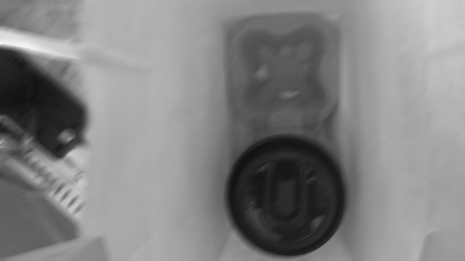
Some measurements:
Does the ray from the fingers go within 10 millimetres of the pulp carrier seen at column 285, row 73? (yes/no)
No.

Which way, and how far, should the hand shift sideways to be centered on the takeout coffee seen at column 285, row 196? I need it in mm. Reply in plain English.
From here, 15 millimetres to the right.

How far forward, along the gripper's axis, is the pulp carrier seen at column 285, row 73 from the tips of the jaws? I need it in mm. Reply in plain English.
Still 259 millimetres.

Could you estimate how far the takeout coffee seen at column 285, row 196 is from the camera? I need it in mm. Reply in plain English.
About 221 millimetres from the camera.

